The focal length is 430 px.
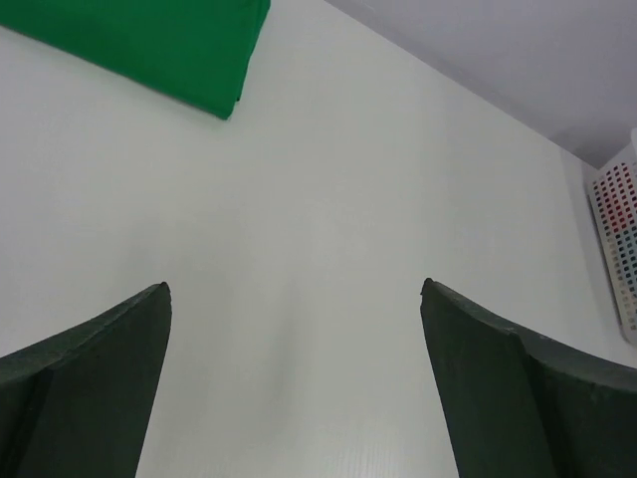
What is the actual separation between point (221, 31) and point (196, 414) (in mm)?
357

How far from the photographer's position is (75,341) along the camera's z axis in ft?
0.30

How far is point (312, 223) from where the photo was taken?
1.410 ft

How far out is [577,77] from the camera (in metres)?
0.65

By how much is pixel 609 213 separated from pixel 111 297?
71.3cm

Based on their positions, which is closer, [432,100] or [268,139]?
[268,139]

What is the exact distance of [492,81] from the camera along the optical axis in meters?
0.67

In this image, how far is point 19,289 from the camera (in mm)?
287

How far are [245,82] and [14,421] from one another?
0.43 m

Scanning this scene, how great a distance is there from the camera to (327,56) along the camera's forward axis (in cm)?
53.5

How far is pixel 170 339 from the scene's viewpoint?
12.83 inches

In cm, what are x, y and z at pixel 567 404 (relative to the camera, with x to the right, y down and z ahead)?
(4.0, 2.6, 6.9)

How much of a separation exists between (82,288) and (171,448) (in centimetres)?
13.2

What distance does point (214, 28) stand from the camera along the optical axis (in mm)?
426

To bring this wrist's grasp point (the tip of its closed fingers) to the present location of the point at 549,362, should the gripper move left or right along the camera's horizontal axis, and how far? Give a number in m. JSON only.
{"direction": "right", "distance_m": 0.050}

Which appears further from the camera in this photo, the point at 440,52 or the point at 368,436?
the point at 440,52

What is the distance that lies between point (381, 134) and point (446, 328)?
435 millimetres

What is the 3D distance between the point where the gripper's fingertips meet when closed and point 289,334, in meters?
0.24

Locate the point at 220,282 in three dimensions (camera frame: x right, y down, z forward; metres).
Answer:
(-0.083, 0.037, 0.361)

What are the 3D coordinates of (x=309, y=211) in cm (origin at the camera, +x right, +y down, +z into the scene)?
(-1.0, -2.7, 43.3)

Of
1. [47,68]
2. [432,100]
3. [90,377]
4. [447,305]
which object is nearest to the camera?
[90,377]

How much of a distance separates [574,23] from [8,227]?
0.68 meters

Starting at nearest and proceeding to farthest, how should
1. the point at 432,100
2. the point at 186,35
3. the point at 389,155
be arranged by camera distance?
the point at 186,35 → the point at 389,155 → the point at 432,100

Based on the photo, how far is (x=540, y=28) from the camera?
58.8 centimetres

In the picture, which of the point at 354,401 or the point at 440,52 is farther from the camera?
the point at 440,52

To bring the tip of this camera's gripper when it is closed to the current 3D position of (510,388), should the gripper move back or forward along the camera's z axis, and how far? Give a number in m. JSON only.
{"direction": "back", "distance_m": 0.061}

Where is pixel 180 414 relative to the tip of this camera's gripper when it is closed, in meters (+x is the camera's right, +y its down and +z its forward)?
(-0.094, 0.110, 0.162)
